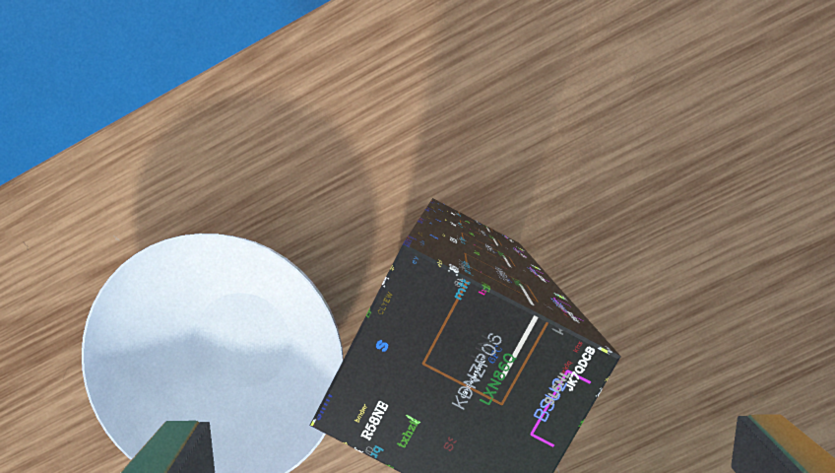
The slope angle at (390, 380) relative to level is 0°.
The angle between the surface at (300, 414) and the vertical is 44°.
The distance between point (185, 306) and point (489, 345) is 27.9 cm.
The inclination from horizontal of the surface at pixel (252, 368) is 0°.
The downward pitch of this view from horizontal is 83°.
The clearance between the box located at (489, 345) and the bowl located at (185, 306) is 3.2 cm.
